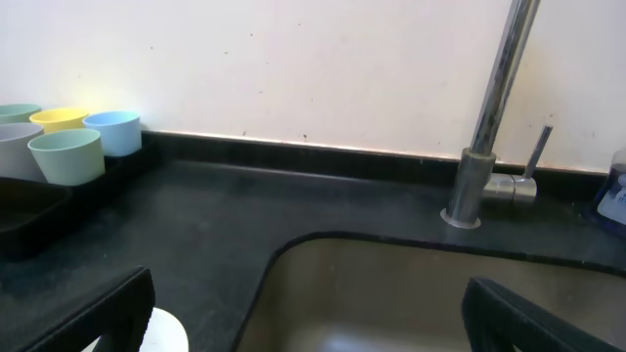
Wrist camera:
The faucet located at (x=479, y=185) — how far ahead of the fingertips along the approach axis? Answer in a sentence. The faucet located at (x=479, y=185) lies ahead of the gripper tips, along the gripper axis, by 25.9 cm.
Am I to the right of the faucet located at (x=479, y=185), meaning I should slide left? no
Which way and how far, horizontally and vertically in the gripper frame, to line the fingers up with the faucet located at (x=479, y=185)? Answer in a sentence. Aligning the claw with the faucet located at (x=479, y=185) in the tool frame takes 19.4 cm to the right and 11.1 cm down.
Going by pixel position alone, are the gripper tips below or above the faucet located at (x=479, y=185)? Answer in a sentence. The gripper tips appear below the faucet located at (x=479, y=185) in the image.
